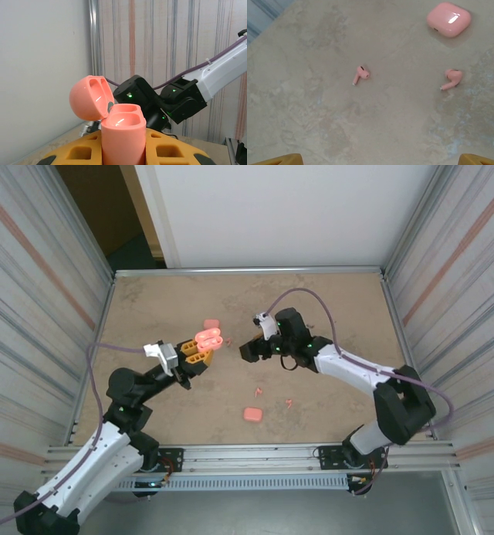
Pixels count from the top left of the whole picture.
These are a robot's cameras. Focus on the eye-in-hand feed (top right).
Q: How deep is the closed pink rounded case @ (449, 19) relative to the fingertips, in the gripper's pointing direction?
A: ~23.0 cm
Q: With respect to the gripper, is the closed pink rounded case @ (449, 19) located on the left or on the right?
A: Right
